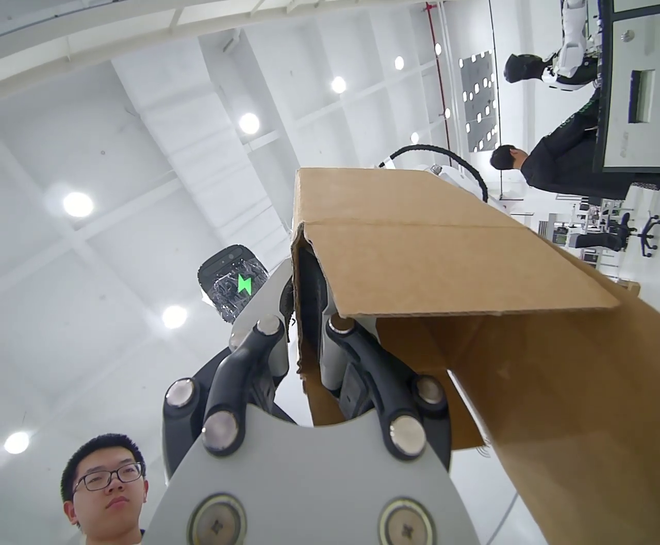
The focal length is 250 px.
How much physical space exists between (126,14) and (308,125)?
317.4cm

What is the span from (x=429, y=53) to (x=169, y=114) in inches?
274.76

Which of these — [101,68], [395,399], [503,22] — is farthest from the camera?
[503,22]

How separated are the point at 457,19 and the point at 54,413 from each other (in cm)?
1121.8

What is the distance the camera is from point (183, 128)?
3762 mm

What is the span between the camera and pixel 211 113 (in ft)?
12.909

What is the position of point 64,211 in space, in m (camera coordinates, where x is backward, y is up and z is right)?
(-3.147, 0.714, -3.362)

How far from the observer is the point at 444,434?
6.7cm

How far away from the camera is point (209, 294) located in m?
0.581

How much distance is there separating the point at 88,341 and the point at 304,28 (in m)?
6.691

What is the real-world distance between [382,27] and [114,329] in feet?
27.171

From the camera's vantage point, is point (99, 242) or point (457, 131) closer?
point (99, 242)

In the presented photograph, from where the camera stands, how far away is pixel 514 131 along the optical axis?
242.09 inches

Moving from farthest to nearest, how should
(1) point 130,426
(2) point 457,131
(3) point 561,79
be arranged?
1. (2) point 457,131
2. (1) point 130,426
3. (3) point 561,79

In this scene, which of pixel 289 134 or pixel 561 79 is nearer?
pixel 561 79

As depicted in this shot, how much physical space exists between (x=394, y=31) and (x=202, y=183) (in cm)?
616.8

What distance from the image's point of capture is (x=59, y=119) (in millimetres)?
3009

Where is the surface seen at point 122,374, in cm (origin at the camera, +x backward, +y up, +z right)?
(-372.4, -167.8, -299.6)

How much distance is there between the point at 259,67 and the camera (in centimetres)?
426.8

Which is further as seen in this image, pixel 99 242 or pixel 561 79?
pixel 99 242

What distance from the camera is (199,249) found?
4117 mm

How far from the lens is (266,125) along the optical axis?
186.39 inches

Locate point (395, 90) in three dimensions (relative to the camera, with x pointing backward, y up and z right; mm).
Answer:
(-6098, 4473, 1988)
